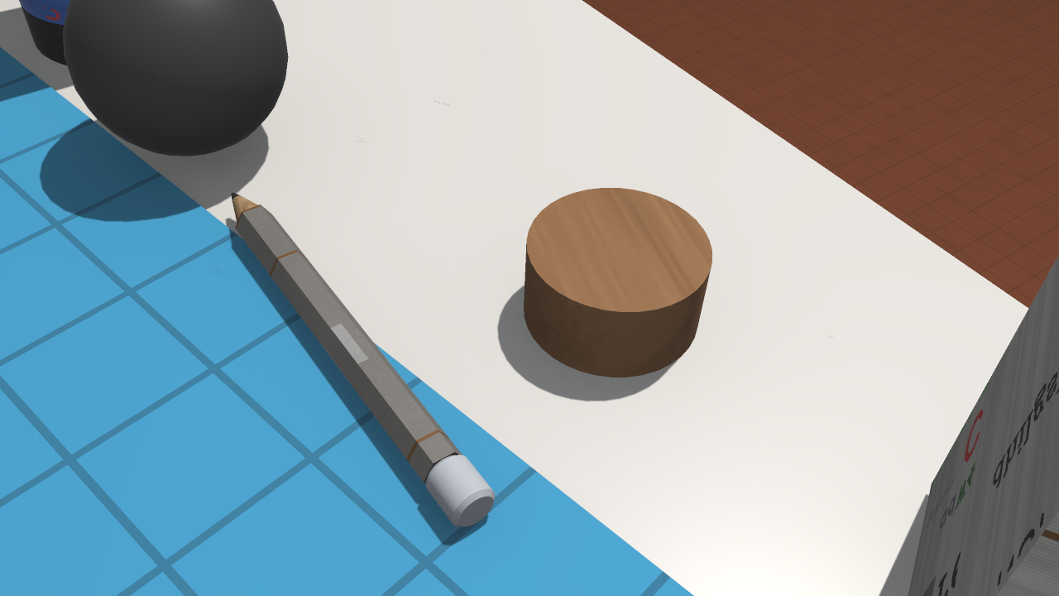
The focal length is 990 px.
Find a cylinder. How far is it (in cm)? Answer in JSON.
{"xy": [615, 281], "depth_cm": 22.1}
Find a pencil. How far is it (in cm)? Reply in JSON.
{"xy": [366, 369], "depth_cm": 21.3}
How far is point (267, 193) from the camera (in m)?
0.27
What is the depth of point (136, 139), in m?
0.26
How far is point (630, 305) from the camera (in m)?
0.21
